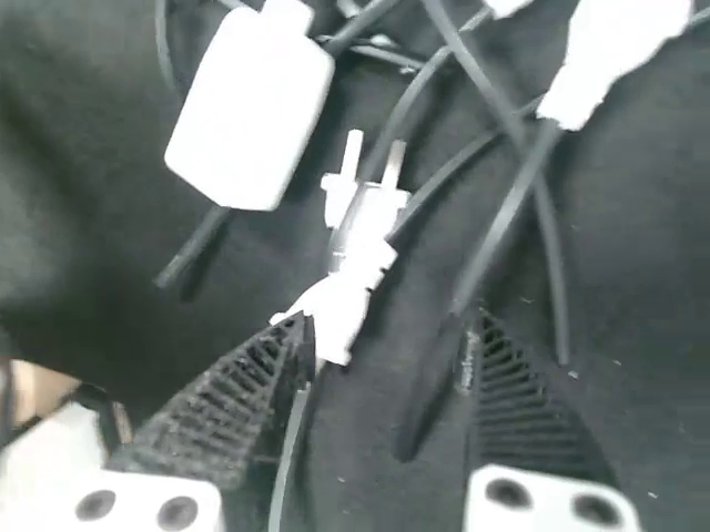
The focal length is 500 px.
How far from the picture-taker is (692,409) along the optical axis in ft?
0.51

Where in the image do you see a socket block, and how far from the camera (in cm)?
(251, 104), 13.8 cm

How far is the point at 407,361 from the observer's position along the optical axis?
16.8 cm

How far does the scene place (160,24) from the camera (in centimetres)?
15.6

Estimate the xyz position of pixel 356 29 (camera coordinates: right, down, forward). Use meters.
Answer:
(0.002, -0.066, 0.147)

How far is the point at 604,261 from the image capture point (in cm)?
15.1

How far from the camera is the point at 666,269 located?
0.15m

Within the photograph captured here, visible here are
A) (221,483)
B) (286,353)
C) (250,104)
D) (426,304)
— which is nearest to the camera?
(221,483)

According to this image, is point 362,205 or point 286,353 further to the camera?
point 362,205

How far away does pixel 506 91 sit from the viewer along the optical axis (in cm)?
14.5

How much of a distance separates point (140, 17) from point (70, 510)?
0.467 ft

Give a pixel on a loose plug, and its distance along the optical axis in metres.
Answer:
[352,251], 0.155 metres

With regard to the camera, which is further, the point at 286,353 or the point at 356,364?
the point at 356,364

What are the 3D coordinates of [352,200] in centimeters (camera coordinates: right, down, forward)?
(0.1, -1.7, 15.1)

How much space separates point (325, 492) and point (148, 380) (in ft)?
0.25

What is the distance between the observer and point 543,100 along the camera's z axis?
0.14 m

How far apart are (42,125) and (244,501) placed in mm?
149

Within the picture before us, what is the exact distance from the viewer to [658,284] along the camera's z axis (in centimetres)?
15.0

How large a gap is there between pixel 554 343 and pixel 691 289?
0.04 meters

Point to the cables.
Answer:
[509,211]
